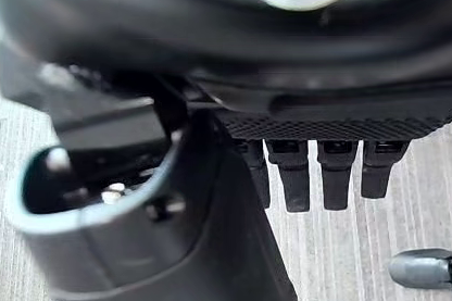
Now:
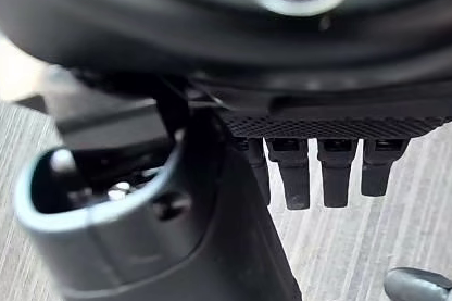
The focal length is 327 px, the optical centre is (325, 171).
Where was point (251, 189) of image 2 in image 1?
on the gripper
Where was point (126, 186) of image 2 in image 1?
moved
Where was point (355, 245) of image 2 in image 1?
[357, 261]
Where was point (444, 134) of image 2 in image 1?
hidden
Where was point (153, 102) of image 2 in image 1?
on the gripper
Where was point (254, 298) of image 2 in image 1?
on the gripper
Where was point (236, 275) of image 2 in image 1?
on the gripper
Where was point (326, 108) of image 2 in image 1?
on the gripper
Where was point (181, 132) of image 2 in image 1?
on the gripper
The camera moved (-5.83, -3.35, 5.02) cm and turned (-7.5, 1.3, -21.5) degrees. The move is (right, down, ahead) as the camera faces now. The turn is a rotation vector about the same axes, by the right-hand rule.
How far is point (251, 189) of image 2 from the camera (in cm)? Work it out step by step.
Match in image 1: it moves with the camera, so can't triangulate
Depth ≈ 6.9 cm
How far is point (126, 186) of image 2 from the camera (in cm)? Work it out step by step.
Match in image 1: it moved, so can't triangulate
Depth ≈ 5.2 cm
